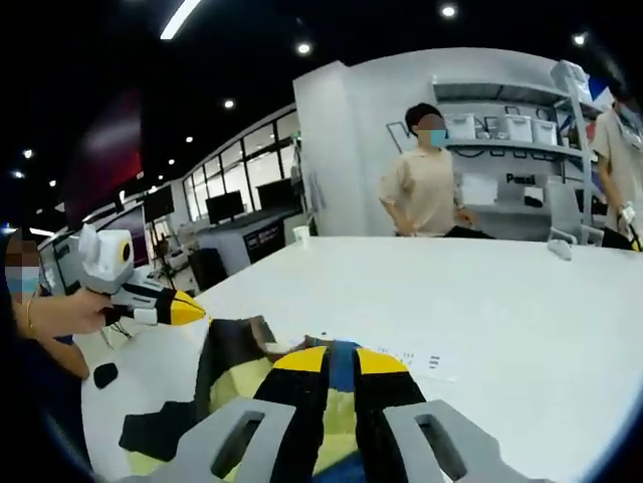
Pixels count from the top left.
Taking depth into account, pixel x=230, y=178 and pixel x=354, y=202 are 128.8 in apart.
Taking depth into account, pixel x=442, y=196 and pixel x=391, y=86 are 73.8 in apart.
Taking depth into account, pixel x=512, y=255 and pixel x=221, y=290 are 37.3 in apart.
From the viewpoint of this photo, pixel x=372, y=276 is 22.2 in away.
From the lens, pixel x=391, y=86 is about 75.3 in away.
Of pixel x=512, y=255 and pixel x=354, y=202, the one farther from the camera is pixel x=354, y=202.
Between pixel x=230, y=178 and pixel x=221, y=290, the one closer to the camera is pixel x=221, y=290.
